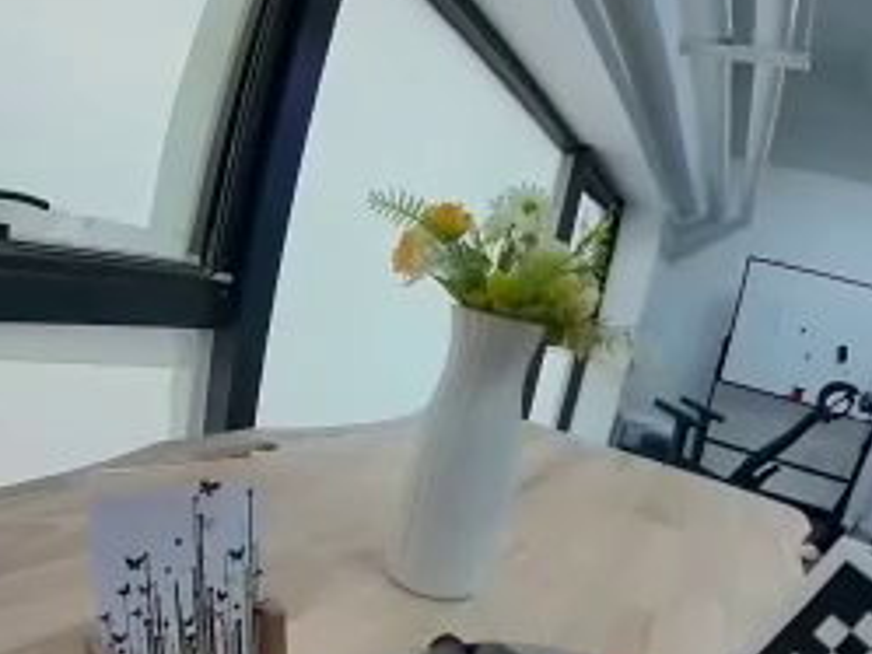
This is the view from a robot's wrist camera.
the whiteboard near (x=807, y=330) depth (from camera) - 2.82 metres
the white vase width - 0.08 metres
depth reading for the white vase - 0.40 metres
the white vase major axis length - 0.22 metres
